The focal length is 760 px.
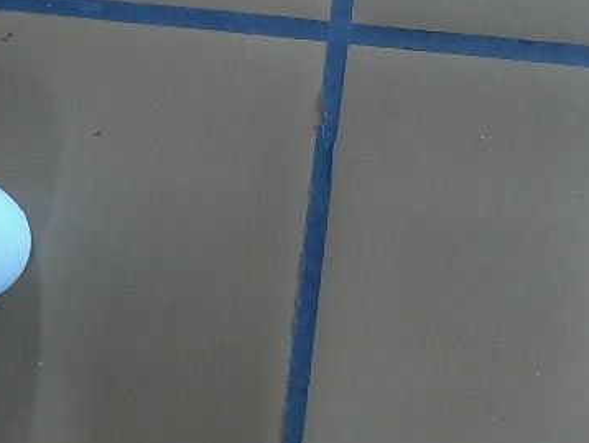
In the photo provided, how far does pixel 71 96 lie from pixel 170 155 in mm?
56

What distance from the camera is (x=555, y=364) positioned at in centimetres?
34.5

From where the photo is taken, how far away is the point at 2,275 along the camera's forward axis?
0.34 meters

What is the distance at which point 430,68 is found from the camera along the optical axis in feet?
1.17

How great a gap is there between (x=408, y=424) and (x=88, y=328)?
0.518 ft

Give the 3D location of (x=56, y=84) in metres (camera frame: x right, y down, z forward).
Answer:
(-0.114, -0.066, 0.376)

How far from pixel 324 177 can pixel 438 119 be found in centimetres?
6.0

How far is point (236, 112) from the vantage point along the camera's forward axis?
0.37 m

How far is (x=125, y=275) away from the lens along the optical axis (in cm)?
36.8

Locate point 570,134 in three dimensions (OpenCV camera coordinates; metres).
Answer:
(0.129, -0.041, 0.349)

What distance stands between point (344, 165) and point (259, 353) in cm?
9.7

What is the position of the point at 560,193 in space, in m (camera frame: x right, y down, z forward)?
(0.124, -0.013, 0.348)

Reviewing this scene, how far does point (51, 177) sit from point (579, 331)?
0.26m

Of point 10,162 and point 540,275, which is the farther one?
point 10,162

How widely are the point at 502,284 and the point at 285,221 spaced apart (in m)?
0.11

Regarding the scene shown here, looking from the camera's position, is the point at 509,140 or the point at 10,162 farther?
the point at 10,162

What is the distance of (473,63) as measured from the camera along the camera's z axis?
0.35 m

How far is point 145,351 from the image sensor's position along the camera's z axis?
1.198ft

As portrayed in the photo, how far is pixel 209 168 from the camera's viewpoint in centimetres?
36.6

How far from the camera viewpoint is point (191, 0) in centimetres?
37.1
